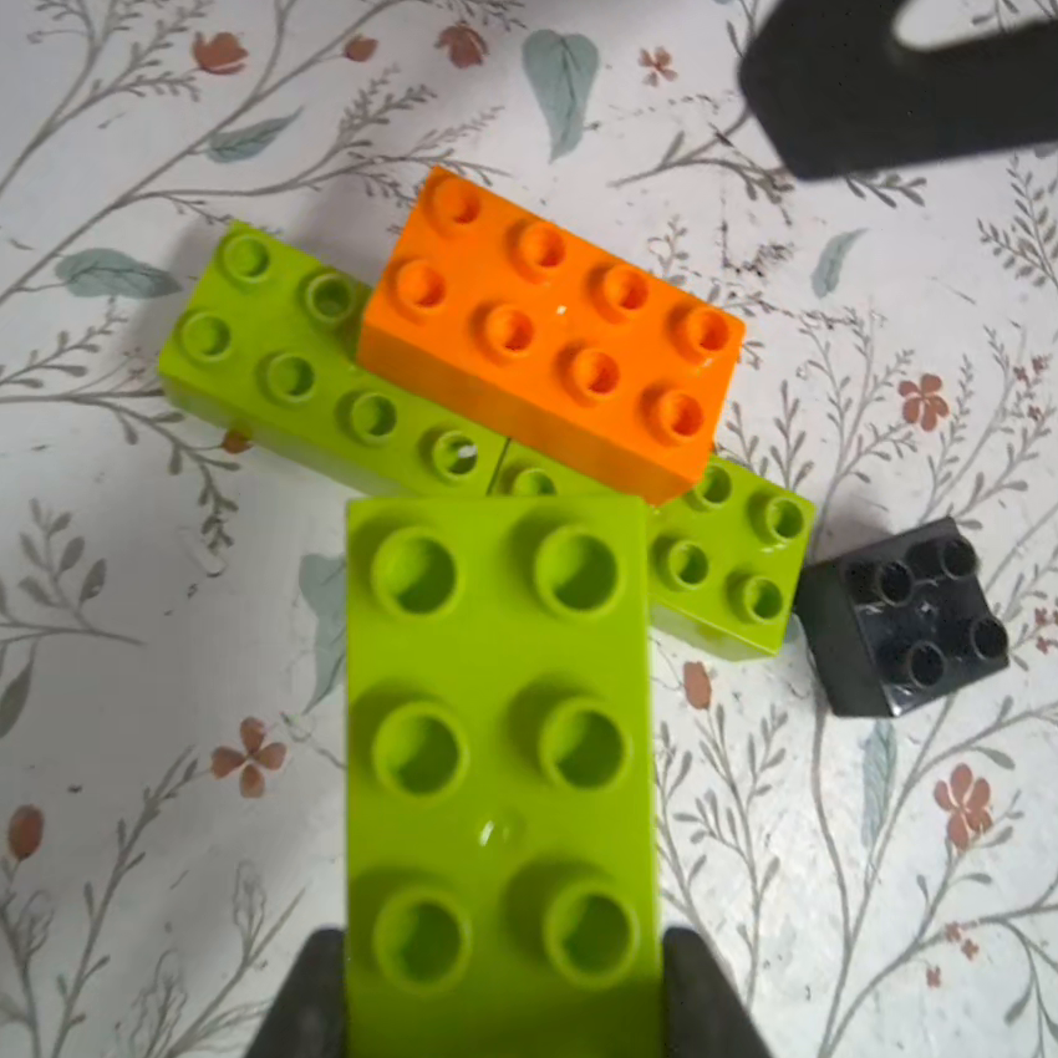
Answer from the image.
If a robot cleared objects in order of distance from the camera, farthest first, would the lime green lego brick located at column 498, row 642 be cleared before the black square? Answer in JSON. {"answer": "no"}
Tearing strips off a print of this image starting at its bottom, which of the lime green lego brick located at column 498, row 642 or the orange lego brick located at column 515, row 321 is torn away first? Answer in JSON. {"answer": "the lime green lego brick"}
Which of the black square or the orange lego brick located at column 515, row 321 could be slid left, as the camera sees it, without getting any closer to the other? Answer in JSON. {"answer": "the orange lego brick"}
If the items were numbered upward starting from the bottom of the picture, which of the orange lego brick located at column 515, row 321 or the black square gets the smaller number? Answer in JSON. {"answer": "the black square"}
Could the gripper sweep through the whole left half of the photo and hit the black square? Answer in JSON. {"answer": "no"}
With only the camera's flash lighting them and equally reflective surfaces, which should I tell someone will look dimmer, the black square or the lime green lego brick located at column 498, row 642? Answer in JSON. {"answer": "the black square"}
